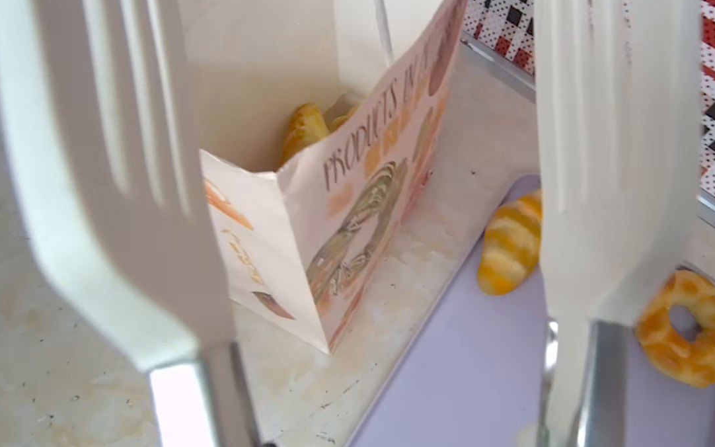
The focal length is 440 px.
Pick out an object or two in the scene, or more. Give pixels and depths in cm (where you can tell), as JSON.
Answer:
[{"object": "ring doughnut", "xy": [688, 336]}, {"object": "croissant", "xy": [510, 244], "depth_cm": 40.1}, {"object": "paper bag", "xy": [318, 1], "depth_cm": 35.2}]

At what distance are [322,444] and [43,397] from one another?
0.730 feet

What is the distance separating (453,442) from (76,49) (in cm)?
38.0

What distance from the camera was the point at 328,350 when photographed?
385 mm

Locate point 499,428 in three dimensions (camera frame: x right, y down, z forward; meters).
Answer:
(0.123, 0.164, 0.368)

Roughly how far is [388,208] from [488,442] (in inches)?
8.24

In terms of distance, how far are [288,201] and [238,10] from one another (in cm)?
17.2

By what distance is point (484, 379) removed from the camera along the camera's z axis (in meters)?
0.39

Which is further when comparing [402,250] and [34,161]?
[402,250]

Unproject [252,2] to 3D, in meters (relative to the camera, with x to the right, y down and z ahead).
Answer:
(-0.065, -0.134, 0.299)

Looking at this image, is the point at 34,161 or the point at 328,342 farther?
the point at 328,342

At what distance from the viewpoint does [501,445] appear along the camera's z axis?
362 mm

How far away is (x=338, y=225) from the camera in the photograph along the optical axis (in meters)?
0.23

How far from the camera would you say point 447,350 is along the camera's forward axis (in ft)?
1.30

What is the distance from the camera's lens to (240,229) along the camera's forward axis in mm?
240

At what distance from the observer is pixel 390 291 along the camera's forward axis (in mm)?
423

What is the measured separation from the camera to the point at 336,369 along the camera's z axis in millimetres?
395

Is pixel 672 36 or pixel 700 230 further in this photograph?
pixel 700 230
